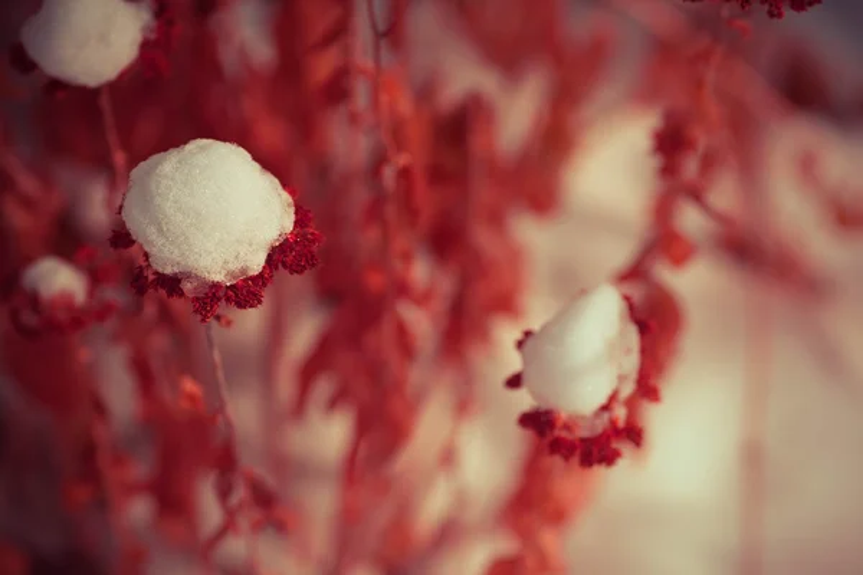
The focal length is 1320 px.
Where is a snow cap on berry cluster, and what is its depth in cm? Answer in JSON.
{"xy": [206, 213], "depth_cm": 30.2}
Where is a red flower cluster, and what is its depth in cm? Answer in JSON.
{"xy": [242, 289], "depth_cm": 30.3}
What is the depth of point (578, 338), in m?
0.341
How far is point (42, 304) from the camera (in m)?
0.390
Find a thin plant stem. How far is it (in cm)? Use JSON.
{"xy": [112, 144], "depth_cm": 36.7}
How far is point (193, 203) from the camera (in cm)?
30.3
